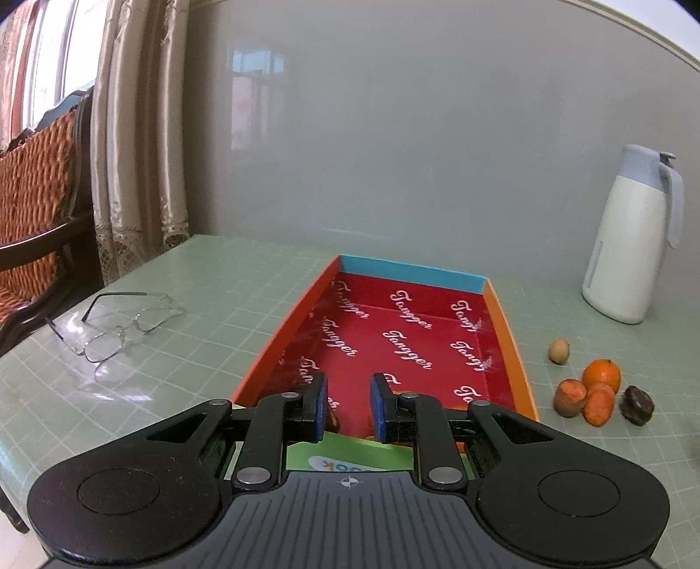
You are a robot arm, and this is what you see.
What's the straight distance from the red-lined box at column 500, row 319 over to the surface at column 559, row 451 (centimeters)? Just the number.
22.4
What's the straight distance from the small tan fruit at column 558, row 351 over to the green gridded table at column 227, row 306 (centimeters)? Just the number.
37.1
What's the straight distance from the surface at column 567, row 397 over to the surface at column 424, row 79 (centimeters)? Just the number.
49.6
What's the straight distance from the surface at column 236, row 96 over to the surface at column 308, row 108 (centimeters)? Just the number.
16.0
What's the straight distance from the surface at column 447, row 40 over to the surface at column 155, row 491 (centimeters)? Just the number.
61.4
